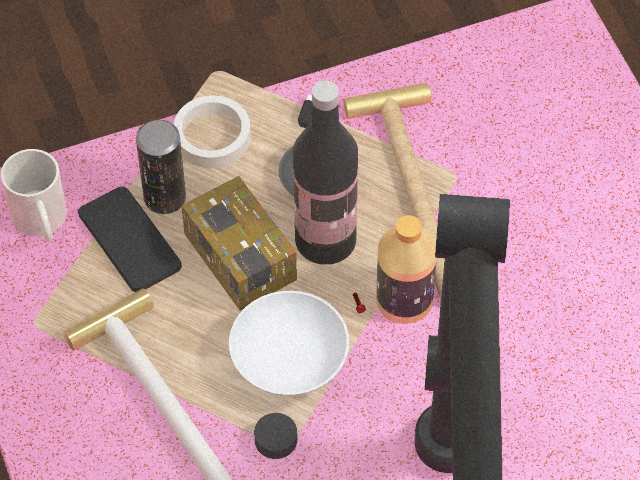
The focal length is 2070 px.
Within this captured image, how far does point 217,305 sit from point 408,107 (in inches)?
15.05

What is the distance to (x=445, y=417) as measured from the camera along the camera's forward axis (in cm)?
231.1

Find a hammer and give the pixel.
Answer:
(402, 148)

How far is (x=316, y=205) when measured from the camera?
96.05 inches

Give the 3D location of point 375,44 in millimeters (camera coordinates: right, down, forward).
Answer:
(102, -358, 3800)

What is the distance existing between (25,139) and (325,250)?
4.249 ft

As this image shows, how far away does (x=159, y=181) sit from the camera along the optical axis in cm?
252.2

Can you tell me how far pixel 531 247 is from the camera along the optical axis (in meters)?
2.559

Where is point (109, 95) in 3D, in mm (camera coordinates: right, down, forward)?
(-379, -260, 3738)

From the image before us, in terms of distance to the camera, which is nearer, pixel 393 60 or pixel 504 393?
pixel 504 393

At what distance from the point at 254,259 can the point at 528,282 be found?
1.111ft

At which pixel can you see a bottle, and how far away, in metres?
[325,182], 2.398 metres

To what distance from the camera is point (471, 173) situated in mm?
2620

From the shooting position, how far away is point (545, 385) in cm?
245.2

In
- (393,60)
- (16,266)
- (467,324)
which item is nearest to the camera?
(467,324)

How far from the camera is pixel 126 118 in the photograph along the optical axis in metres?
3.709

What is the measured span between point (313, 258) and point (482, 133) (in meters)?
0.291

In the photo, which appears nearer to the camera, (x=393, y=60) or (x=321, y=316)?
(x=321, y=316)

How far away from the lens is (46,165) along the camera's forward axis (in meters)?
2.552
